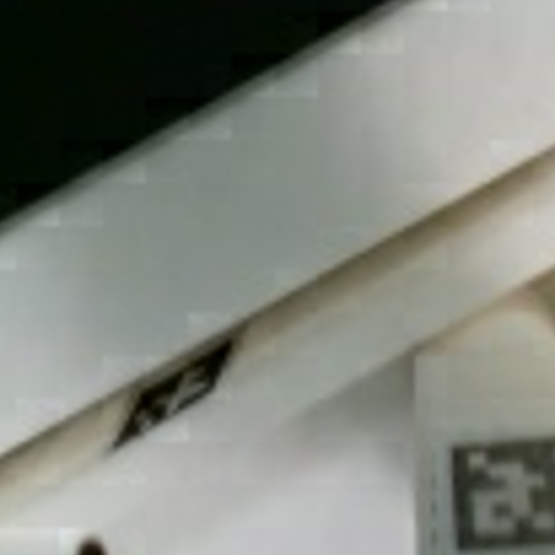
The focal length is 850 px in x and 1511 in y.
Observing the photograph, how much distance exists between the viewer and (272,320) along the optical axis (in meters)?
0.15

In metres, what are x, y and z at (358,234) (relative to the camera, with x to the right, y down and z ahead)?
(0.014, -0.004, 0.146)

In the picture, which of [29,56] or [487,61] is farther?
[29,56]

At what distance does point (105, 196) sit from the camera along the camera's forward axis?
0.496ft

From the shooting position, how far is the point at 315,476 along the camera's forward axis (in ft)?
0.59

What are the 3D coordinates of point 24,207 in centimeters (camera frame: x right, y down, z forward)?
(-5.1, -0.8, 18.4)

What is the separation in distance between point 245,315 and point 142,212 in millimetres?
20

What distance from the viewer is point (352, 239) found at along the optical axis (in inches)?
5.74

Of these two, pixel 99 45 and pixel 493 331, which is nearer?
pixel 493 331

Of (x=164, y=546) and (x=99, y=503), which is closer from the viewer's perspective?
(x=99, y=503)

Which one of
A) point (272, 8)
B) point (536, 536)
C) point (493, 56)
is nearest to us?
point (536, 536)

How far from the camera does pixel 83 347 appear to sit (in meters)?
0.16

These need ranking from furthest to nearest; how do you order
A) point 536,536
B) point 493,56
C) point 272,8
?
point 272,8
point 493,56
point 536,536

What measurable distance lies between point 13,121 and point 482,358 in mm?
98

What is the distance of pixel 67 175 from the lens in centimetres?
18.2

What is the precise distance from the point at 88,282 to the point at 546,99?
0.08 m

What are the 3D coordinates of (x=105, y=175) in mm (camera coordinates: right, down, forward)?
(-29, -10, 151)

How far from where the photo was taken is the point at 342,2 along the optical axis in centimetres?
16.9

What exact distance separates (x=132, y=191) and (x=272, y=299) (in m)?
0.03

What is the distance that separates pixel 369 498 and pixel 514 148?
2.30 inches

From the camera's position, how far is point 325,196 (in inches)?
5.72

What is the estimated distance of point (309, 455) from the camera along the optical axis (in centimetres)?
18.0

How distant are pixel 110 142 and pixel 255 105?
4.6cm
